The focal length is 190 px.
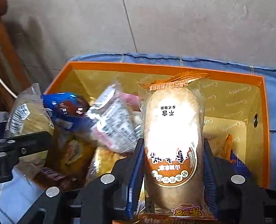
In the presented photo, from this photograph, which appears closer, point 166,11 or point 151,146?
point 151,146

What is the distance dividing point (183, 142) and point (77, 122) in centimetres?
18.3

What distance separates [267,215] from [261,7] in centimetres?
30.3

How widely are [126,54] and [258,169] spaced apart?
38.3cm

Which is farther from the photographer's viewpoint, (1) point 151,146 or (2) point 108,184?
(1) point 151,146

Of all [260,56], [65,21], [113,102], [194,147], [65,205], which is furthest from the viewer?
[65,21]

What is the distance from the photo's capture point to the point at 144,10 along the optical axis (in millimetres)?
326

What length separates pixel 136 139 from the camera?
232mm

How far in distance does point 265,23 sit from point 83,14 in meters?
0.40

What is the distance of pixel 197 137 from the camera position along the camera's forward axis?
0.10 meters

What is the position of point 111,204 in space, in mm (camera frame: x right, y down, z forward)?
(-13, 39, 72)

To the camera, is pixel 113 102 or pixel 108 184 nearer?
pixel 108 184

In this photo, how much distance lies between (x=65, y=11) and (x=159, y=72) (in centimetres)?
33.0

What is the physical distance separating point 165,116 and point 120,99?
0.431ft

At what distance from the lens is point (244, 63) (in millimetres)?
323

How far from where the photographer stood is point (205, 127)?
12.36 inches

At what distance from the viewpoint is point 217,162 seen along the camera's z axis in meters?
0.09

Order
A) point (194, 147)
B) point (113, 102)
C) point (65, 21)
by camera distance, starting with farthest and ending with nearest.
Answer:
point (65, 21)
point (113, 102)
point (194, 147)

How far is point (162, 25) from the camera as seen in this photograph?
339mm

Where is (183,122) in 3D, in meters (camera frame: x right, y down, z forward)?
(0.026, 0.006, 0.104)

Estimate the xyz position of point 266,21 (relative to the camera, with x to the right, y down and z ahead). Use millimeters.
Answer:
(210, -152, 231)

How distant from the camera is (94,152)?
0.884 feet

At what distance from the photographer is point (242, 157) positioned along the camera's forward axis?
0.26m
